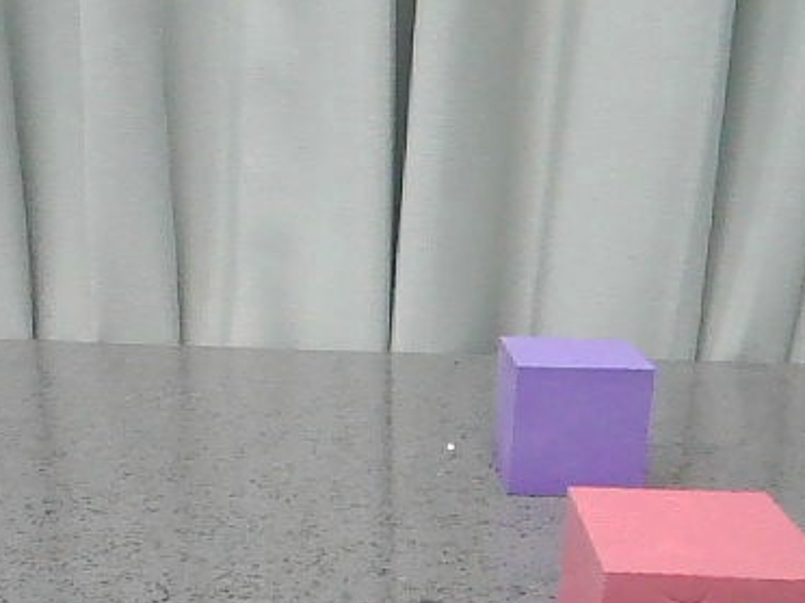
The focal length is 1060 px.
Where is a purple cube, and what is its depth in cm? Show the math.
Pixel: (572, 420)
Endpoints: (496, 416), (650, 416)
Size in pixels = 650 − 496 = 154 px
Actual size ≈ 6.8 cm
Distance from the camera = focal length × actual size ÷ size in pixels = 1060 × 6.8 ÷ 154 = 46.8 cm
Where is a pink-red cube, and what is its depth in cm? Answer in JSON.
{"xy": [697, 601], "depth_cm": 26.1}
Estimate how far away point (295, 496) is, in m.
0.462
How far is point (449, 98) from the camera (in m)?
0.676
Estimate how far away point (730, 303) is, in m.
0.726
